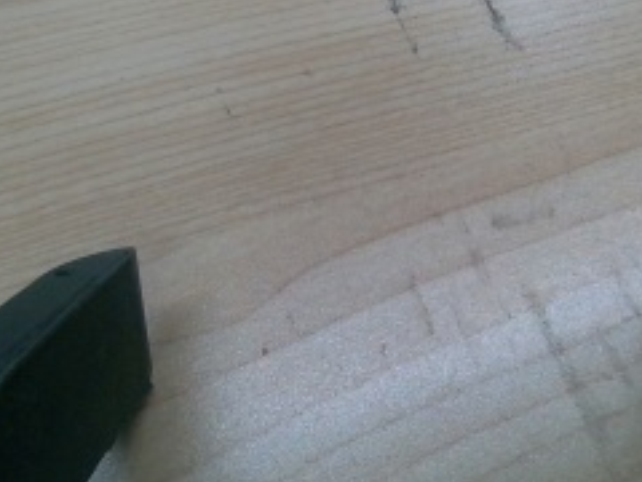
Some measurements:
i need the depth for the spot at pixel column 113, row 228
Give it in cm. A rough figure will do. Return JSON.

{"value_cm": 11}

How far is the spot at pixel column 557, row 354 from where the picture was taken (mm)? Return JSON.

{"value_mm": 95}

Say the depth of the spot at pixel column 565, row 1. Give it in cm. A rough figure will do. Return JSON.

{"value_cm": 13}

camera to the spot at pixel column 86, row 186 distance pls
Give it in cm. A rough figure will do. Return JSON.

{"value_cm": 12}

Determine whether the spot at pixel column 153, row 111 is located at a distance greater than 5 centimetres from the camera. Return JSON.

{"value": true}

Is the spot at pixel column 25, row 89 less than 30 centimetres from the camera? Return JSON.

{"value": true}

